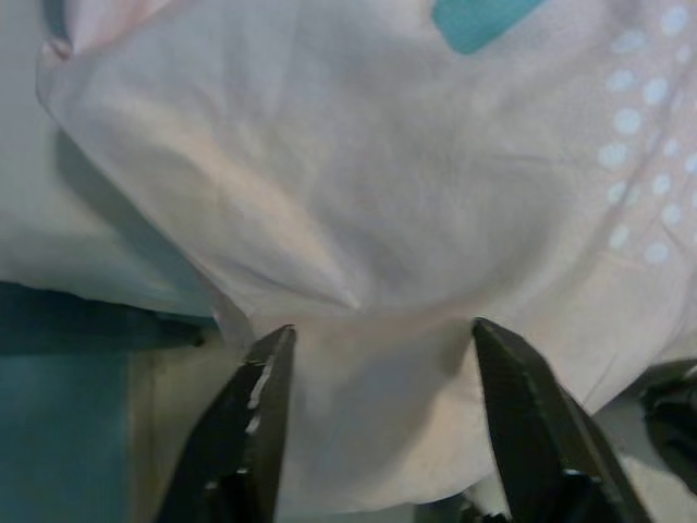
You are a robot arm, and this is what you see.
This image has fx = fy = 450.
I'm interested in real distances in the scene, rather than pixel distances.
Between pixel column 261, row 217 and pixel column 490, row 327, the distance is 6.4 cm.
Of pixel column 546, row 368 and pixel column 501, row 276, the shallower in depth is pixel column 546, row 368.
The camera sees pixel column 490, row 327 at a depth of 9.9 cm.
